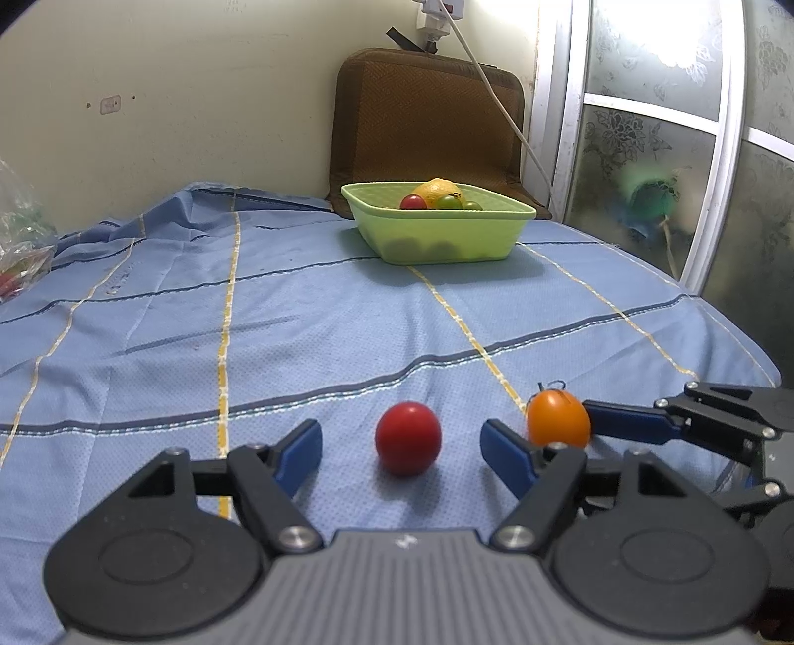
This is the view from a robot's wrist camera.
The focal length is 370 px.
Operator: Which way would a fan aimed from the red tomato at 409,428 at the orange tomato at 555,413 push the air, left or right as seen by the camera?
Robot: Right.
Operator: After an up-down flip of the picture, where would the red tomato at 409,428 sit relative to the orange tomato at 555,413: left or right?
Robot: Left.
